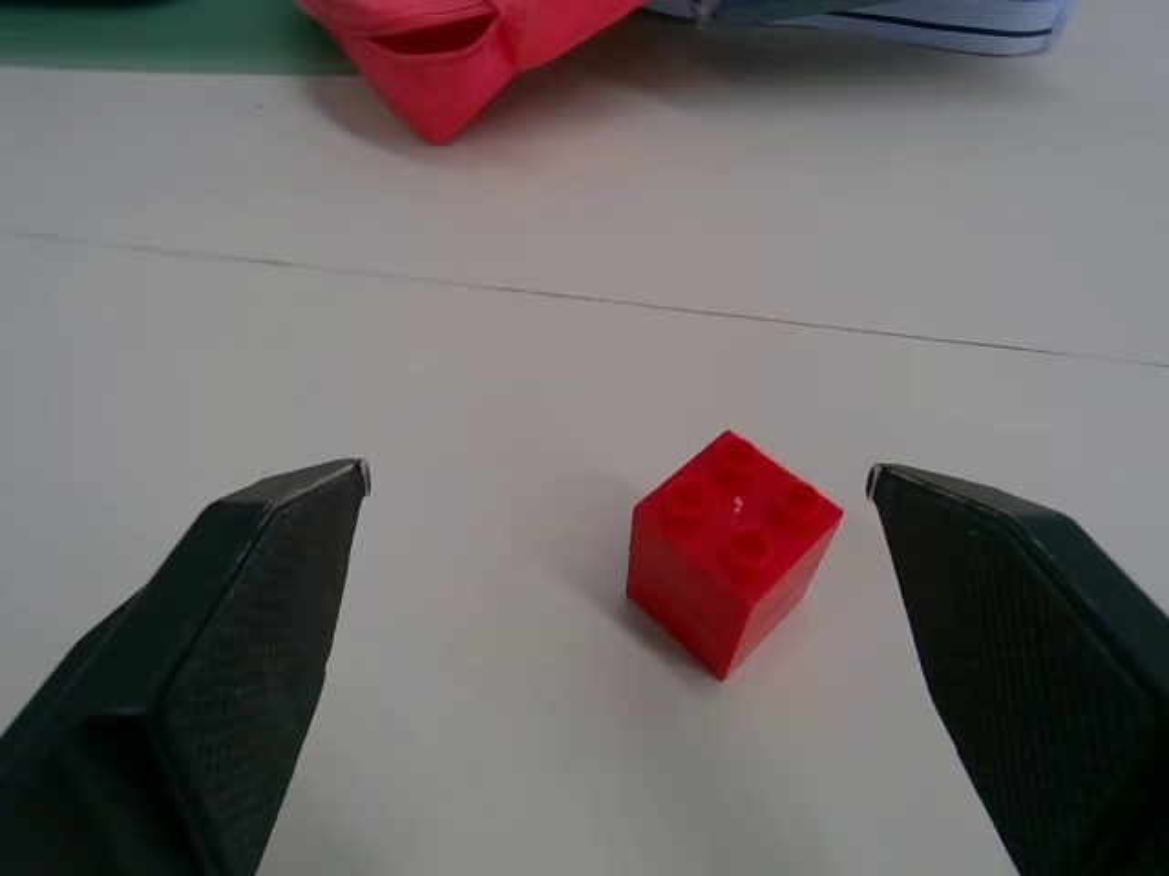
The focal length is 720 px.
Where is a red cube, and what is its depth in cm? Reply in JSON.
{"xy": [733, 546], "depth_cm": 13.3}
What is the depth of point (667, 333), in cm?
22.9
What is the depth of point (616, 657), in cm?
15.8
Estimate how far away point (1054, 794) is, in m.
0.064
